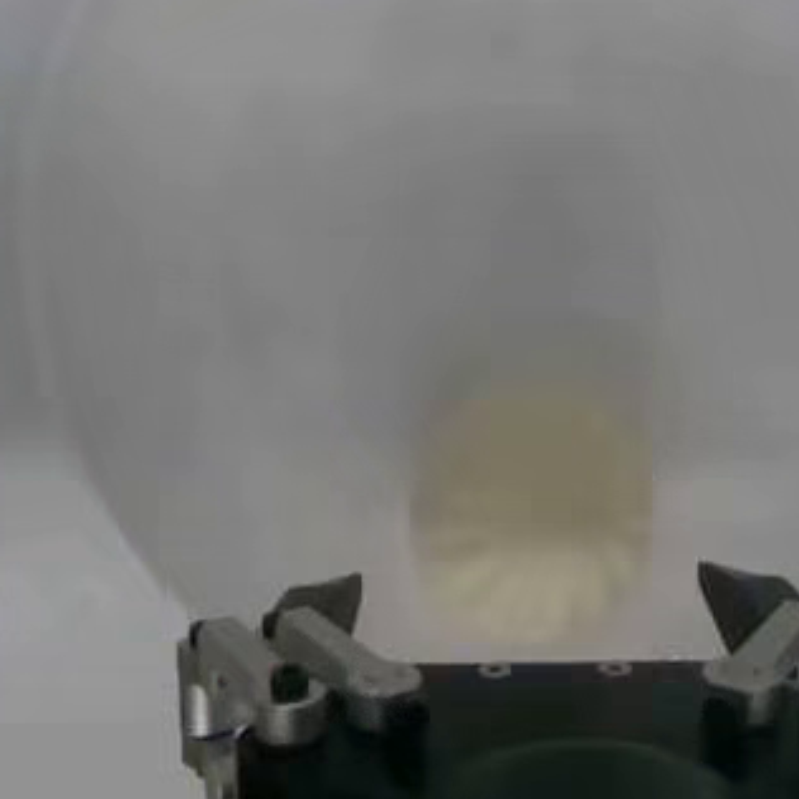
Planning a pinch grasp on the bun located at (x=532, y=501): how wide is it? Answer: 8 centimetres
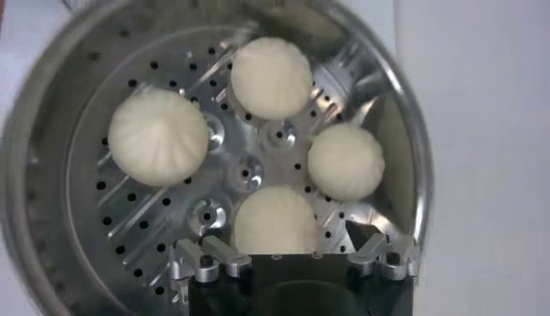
Planning a pinch grasp on the others located at (x=158, y=137): how wide is it? Answer: 7 centimetres
